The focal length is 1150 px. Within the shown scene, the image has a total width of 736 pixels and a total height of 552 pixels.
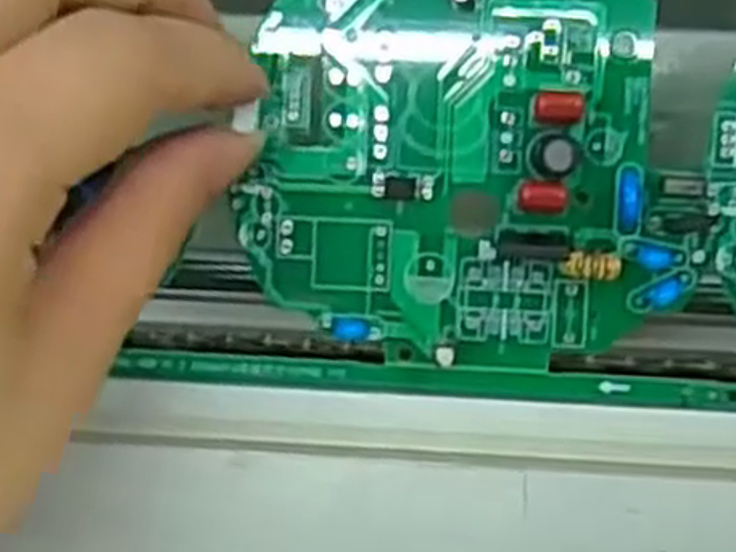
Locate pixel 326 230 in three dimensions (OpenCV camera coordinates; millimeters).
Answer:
(-8, -9, 236)

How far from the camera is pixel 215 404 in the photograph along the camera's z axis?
0.24 m

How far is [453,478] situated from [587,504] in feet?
0.09

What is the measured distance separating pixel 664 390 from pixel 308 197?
8.2cm

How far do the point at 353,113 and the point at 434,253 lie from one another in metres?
0.03

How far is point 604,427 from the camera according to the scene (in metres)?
0.23

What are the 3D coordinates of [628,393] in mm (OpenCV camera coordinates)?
(53, 24, 232)

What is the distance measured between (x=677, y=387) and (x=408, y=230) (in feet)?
0.21

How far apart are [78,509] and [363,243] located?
79mm

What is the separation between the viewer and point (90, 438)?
23.7 centimetres

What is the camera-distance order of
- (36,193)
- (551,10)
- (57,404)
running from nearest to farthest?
(36,193)
(57,404)
(551,10)

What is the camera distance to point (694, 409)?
22.4 cm

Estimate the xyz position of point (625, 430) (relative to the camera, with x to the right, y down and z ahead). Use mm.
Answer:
(51, 30, 225)

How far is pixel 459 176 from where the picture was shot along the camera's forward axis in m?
0.23

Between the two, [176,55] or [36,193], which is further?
[176,55]

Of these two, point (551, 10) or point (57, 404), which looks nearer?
point (57, 404)

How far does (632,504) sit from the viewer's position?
0.22 meters

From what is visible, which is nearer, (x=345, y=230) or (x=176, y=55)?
(x=176, y=55)

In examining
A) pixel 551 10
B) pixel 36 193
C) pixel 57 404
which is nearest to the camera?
pixel 36 193

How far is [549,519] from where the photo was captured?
0.23 m

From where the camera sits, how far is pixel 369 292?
237mm

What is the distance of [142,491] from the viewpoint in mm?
238

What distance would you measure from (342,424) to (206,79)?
0.256 ft
